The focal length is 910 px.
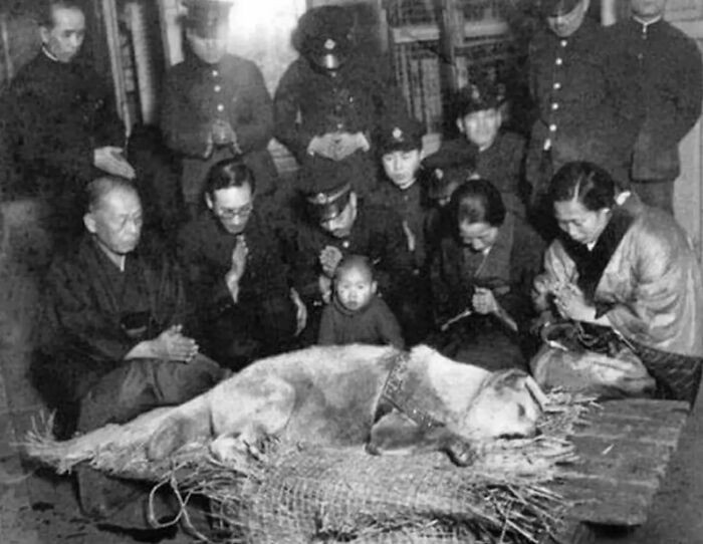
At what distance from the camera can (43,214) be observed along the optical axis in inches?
131

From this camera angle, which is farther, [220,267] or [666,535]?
[220,267]

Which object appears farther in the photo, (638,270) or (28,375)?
(28,375)

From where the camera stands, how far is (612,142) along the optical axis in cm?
289

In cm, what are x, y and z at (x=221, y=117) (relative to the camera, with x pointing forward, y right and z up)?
(314, -45, 53)

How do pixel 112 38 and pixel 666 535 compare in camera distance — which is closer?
pixel 666 535

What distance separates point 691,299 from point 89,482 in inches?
79.3

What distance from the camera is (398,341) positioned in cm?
297

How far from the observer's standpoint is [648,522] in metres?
2.79

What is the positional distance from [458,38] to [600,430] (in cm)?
128

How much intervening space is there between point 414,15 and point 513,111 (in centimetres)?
46

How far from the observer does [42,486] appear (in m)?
3.32

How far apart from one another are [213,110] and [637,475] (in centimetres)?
182

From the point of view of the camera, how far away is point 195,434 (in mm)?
2736

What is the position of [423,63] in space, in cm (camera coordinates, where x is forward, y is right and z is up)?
(298, 23, 68)

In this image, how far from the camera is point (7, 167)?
322 centimetres

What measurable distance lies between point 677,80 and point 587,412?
105 centimetres

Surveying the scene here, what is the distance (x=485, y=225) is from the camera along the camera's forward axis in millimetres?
2936

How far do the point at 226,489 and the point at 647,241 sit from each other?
148 centimetres

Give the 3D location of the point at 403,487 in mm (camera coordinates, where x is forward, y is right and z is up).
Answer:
(2234, 127, -527)

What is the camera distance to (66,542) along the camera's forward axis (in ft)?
9.79
